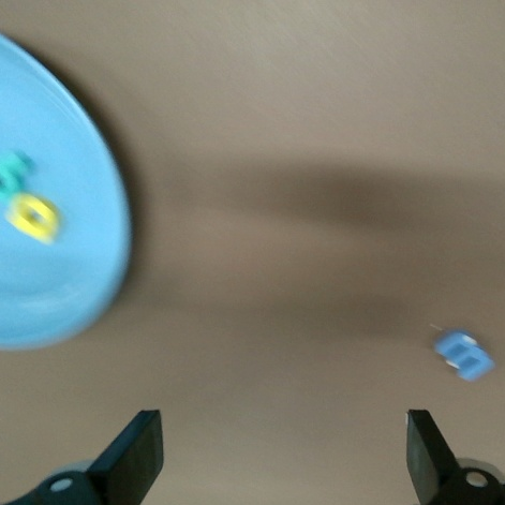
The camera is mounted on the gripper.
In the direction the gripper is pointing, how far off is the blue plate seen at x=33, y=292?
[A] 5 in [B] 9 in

A

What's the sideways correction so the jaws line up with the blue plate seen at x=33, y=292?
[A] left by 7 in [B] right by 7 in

A

